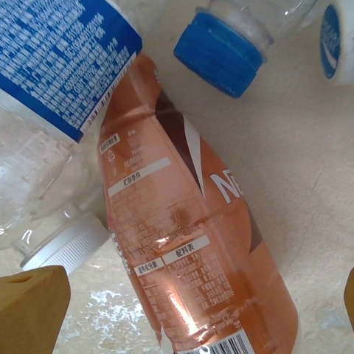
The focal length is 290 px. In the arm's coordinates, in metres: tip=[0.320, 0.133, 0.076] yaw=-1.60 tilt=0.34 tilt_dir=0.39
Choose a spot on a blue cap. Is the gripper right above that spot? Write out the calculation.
Blue cap: pixel (220, 52)
Spot straight below the gripper: (208, 273)
Offset right in the picture ≈ 0.003 m
Offset up in the picture ≈ 0.074 m
Picture right, in the arm's axes = (cos(yaw), sin(yaw)) = (cos(-1.60), sin(-1.60)) = (-0.029, -1.000)
Picture up, in the arm's axes = (-sin(yaw), cos(yaw)) = (1.000, -0.029)
Move = offset right × picture right + offset up × picture up = 0.003 × (-0.029, -1.000) + 0.074 × (1.000, -0.029) = (0.074, -0.005) m
Target = tip + move = (0.320, 0.133) + (0.074, -0.005) = (0.394, 0.128) m
Length of the move = √(0.074² + (-0.005)²) = 0.074 m
Lined up (within 0.02 m)? 0.074 ≥ 0.02, so no
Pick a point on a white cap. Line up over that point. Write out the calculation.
White cap: pixel (66, 250)
Spot straight below the gripper: (208, 273)
Offset right in the picture ≈ -0.068 m
Offset up in the picture ≈ -0.006 m (as if seen from straight overhead; perspective puts the point's pixel above the landing spot)
Picture right, in the arm's axes = (cos(yaw), sin(yaw)) = (cos(-1.60), sin(-1.60)) = (-0.029, -1.000)
Picture up, in the arm's axes = (-sin(yaw), cos(yaw)) = (1.000, -0.029)
Move = offset right × picture right + offset up × picture up = -0.068 × (-0.029, -1.000) + (-0.006) × (1.000, -0.029) = (-0.004, 0.068) m
Target = tip + move = (0.320, 0.133) + (-0.004, 0.068) = (0.316, 0.201) m
Length of the move = √((-0.004)² + 0.068²) = 0.068 m
Lined up before the move (within 0.02 m)? 0.068 ≥ 0.02, so no
